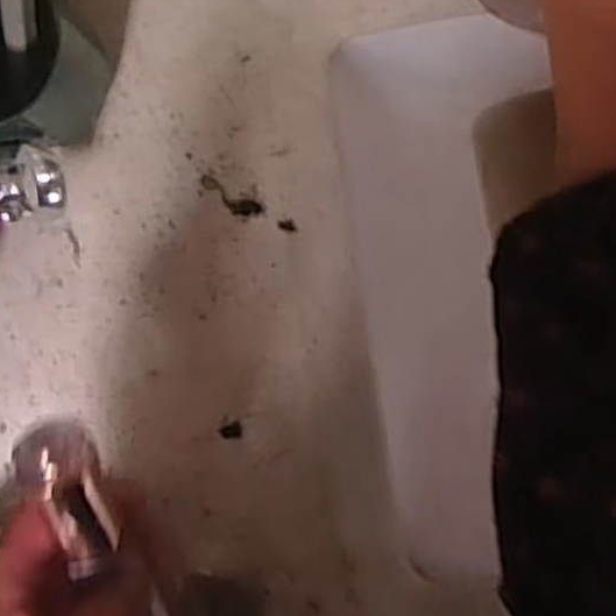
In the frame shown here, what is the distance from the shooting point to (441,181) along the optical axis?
22.68 inches

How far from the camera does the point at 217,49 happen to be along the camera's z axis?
18.22 inches

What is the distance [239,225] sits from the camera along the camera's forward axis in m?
0.470

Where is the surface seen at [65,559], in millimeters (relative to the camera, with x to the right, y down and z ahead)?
(-96, 99, 363)

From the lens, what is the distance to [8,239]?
0.475 meters

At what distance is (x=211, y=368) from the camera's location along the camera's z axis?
0.474 meters

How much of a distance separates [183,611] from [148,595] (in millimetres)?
120

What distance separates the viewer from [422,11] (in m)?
0.467

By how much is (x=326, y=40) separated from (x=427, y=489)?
25.5 centimetres

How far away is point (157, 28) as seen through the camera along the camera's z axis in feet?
1.524

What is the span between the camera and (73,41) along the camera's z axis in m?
0.427

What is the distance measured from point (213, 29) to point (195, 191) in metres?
0.081

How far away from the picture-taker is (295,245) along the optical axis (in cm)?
47.1

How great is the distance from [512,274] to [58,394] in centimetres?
24.0

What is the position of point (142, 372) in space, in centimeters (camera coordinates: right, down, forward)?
(-8.6, 3.3, 47.5)

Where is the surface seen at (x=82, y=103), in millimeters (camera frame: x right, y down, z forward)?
(-110, -100, 445)

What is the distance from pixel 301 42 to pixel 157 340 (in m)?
0.167

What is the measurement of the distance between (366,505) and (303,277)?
123 mm
